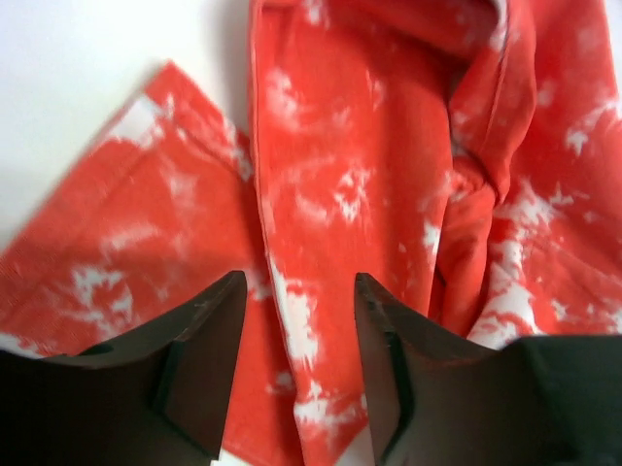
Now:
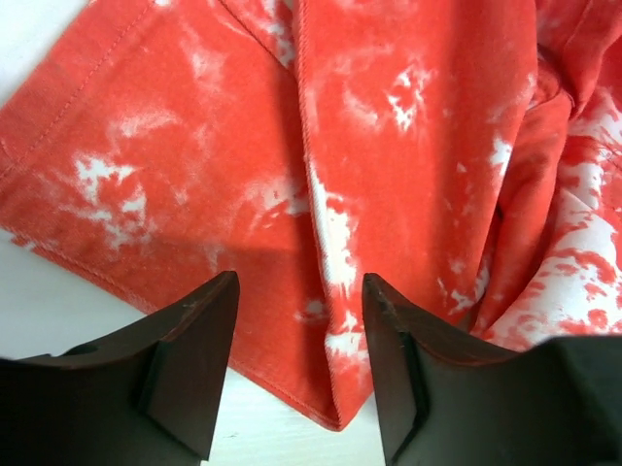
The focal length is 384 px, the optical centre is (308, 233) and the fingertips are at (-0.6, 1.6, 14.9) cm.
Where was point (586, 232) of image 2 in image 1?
[506, 297]
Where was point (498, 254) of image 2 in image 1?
[443, 319]
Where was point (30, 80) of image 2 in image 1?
[40, 215]
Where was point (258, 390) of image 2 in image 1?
[236, 461]
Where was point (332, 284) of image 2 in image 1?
[296, 359]
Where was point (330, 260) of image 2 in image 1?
[293, 338]
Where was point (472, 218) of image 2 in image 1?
[415, 290]
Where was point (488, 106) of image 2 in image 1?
[417, 197]
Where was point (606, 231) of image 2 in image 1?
[524, 296]
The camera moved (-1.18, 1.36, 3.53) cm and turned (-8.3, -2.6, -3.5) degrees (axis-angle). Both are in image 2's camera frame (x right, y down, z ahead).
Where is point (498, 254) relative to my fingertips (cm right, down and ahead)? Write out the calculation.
In image 1: (443, 319)
Lens distortion: small
Without the rotation = (443, 319) rotated by (8.3, 2.6, 3.5) degrees = (456, 271)
Parallax in x = 456 - 498 = -42 px
Pixels from centre = 456 - 308 = 148 px
Depth = (focal length * move right - pixels from centre * move ahead) / parallax = (384 * (-1.18) - 148 * 3.53) / (-42) = (-453.12 - 522.44) / (-42) = -975.56 / (-42) = 23.2 cm
Right of the camera ~ 11.7 cm
Down from the camera ~ 1.3 cm
Offset = (right, down, depth) - fingertips = (11.7, 1.3, 23.2) - (-0.6, 1.6, 14.9) = (12.3, -0.3, 8.3) cm
Between the fingers? no
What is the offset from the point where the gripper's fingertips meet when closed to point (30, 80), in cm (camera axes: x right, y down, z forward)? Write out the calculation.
In image 1: (40, 215)
Lens distortion: small
Without the rotation = (40, 215) rotated by (8.3, 2.6, 3.5) degrees = (63, 144)
Parallax in y = 144 - 80 = 64 px
Pixels from centre = 144 - 233 = -89 px
Depth = (focal length * move down - pixels from centre * move ahead) / parallax = (384 * 1.36 - (-89) * 3.53) / 64 = (522.24 - (-314.17)) / 64 = 836.41 / 64 = 13.1 cm
Right of the camera = (x - centre x) * depth / focal length = (30 - 308) * 13.1 / 384 = -9.5 cm
Down from the camera = (y - centre y) * depth / focal length = (80 - 233) * 13.1 / 384 = -5.2 cm
Offset = (right, down, depth) - fingertips = (-9.5, -5.2, 13.1) - (-0.6, 1.6, 14.9) = (-8.9, -6.8, -1.8) cm
Between the fingers? no
